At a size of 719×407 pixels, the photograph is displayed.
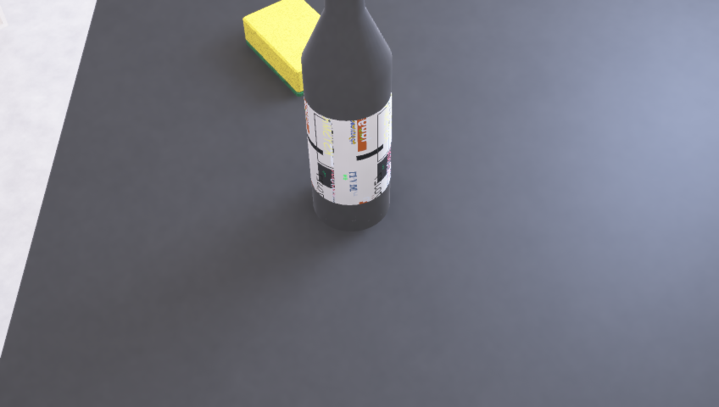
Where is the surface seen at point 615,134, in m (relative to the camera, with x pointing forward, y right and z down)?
(0.948, 0.269, -0.072)

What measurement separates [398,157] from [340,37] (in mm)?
244

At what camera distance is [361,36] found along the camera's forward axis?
71.2 cm

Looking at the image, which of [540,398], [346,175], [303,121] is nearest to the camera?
[540,398]

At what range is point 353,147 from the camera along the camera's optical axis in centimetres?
78.0

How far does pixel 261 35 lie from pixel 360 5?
0.322 metres

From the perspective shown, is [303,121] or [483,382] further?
[303,121]

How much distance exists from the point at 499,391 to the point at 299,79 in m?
0.403

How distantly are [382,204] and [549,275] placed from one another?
168mm

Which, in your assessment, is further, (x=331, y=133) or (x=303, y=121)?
(x=303, y=121)

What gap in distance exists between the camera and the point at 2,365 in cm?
78.3

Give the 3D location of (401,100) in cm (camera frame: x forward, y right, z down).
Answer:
(98.5, 4.6, -11.2)

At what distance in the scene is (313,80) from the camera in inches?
28.95

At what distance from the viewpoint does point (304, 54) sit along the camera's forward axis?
0.743 meters

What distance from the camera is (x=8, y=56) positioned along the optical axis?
7.983ft

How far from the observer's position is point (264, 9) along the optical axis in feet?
3.374

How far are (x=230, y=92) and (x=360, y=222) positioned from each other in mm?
242

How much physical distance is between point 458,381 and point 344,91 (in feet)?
0.859

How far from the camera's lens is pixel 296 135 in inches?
37.57

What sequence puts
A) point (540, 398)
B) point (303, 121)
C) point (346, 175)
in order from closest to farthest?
point (540, 398) → point (346, 175) → point (303, 121)

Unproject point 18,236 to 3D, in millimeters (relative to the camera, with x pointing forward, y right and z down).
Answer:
(2040, -769, 74)

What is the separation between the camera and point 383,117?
0.774 metres
